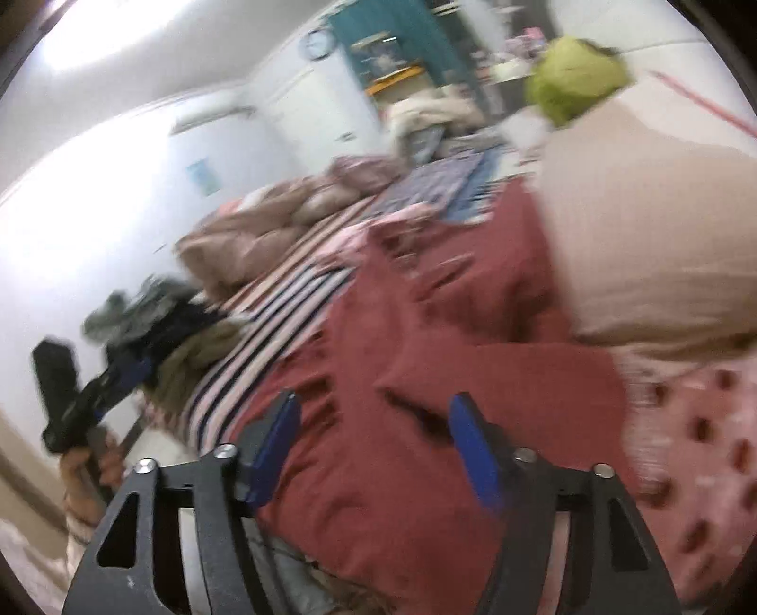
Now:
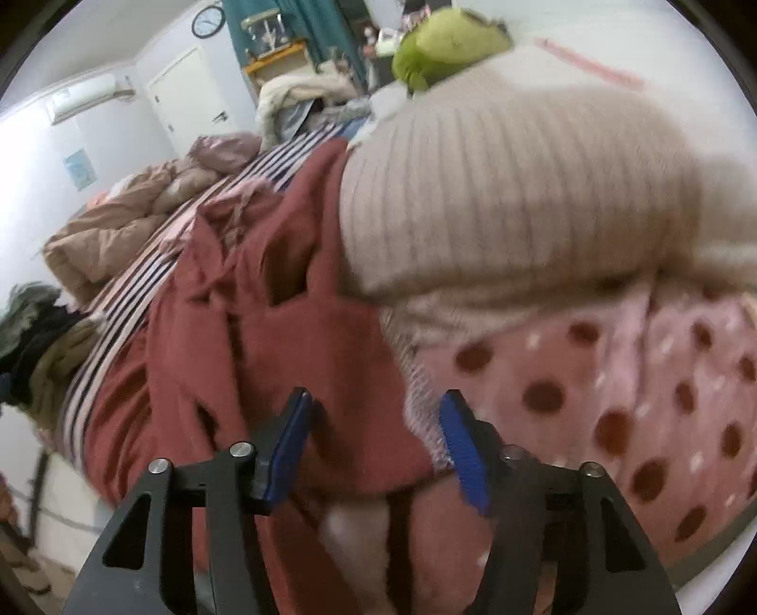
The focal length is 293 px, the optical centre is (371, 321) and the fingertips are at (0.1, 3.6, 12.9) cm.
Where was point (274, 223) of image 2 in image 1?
[491, 262]
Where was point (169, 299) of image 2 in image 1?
[351, 314]
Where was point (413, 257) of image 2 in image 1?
[637, 310]
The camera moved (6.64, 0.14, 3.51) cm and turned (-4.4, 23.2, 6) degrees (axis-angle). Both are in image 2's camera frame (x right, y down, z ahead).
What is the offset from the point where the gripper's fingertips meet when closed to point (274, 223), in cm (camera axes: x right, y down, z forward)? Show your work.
Same point in image 1: (491, 262)
Lens distortion: too large to triangulate
Depth by eye ≈ 16.4 cm
Right of the camera ≈ -5.9 cm
Down from the camera ≈ -6.0 cm
Offset = (right, down, depth) - fingertips = (-5.9, -6.0, 16.4) - (0.1, 3.6, 12.9) = (-6.0, -9.6, 3.5) cm
Between the fingers? no
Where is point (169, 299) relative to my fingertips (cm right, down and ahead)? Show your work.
Same point in image 1: (351, 314)
Lens distortion: too large to triangulate
Depth by eye ≈ 25.8 cm
Right of the camera ≈ -21.6 cm
Down from the camera ≈ -2.4 cm
Offset = (right, down, depth) - fingertips = (-21.6, -2.4, 25.8) - (0.1, 3.6, 12.9) = (-21.7, -6.0, 12.9) cm
Between the fingers? no
